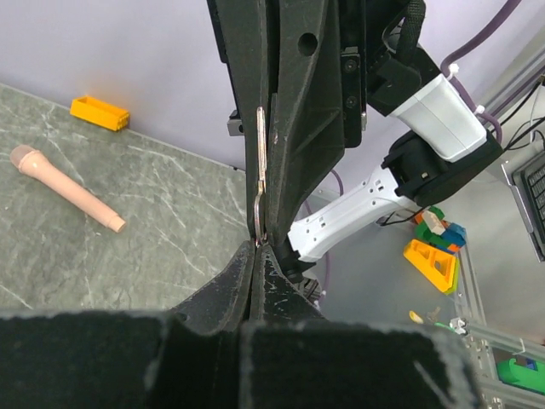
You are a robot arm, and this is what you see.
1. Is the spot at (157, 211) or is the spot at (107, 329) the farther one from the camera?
The spot at (157, 211).
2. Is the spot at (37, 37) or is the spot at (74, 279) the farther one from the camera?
The spot at (37, 37).
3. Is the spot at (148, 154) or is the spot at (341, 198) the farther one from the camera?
The spot at (148, 154).
